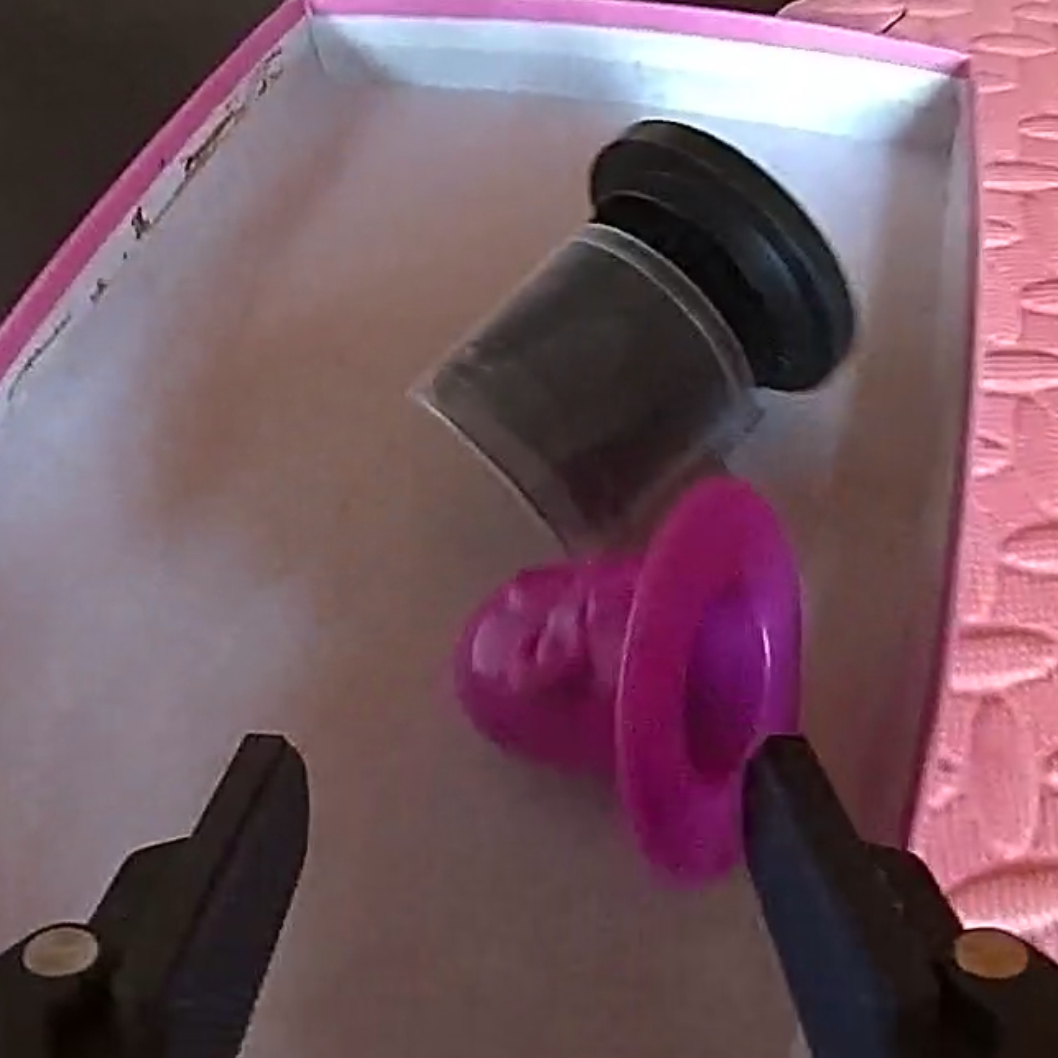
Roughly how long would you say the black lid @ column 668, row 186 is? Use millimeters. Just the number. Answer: 51
